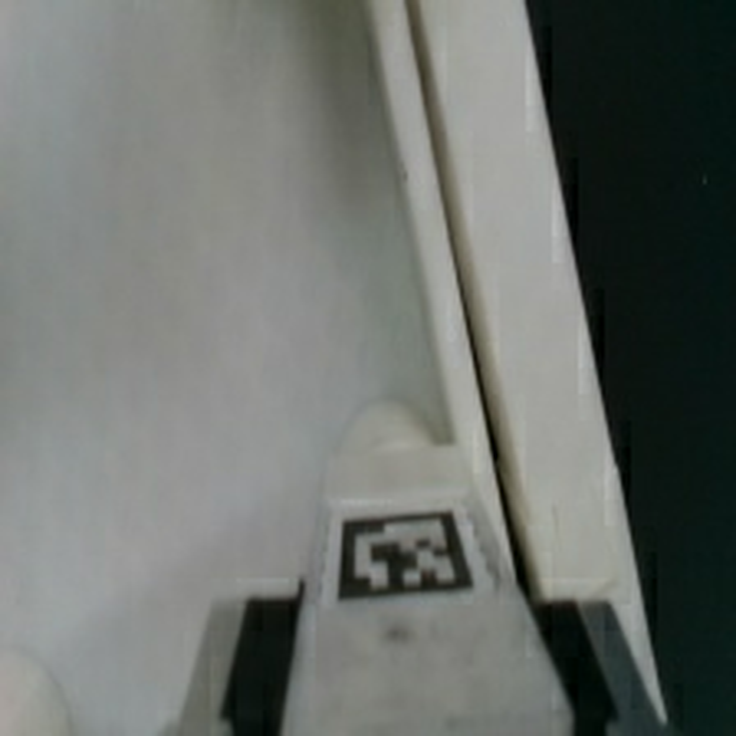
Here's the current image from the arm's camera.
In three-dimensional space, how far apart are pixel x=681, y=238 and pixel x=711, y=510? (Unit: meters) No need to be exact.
I get 0.05 meters.

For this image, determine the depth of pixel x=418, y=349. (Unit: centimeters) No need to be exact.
Somewhere near 14 centimeters.

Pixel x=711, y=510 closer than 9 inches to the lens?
Yes.

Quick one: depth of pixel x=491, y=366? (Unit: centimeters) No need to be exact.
Roughly 11 centimeters from the viewpoint.

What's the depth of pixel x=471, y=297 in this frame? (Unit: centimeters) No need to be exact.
Its depth is about 11 centimeters.

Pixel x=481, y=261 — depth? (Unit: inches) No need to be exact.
The depth is 4 inches.

